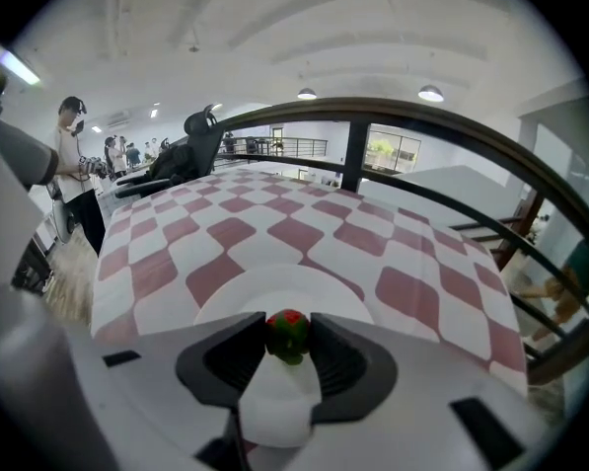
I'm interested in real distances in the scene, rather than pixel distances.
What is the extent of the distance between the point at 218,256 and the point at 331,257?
0.149m

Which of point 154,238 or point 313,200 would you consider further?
point 313,200

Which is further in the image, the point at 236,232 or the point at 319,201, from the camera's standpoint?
the point at 319,201

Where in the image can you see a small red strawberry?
(288, 334)

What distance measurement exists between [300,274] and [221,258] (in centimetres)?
10.5

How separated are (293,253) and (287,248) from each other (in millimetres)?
13

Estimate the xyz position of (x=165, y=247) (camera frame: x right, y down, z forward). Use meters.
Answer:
(-0.205, 0.018, 0.190)

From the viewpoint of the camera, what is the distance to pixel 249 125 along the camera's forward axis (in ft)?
2.121

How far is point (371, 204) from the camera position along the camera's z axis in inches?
13.62

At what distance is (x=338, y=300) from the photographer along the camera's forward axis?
0.134 metres

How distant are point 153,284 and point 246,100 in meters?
4.828

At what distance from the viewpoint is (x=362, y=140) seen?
1.314 ft

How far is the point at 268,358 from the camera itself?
0.296ft

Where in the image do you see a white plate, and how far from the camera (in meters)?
[267, 281], 0.149 meters

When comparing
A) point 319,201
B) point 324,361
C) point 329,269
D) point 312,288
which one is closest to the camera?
point 324,361

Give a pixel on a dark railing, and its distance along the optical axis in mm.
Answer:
(366, 113), 340 mm

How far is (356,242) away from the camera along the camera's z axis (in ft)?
0.716

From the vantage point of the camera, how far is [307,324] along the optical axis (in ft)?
0.313

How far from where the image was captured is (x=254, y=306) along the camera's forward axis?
12.6cm

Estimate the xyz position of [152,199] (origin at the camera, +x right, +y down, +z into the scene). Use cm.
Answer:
(-46.9, -12.0, 37.0)
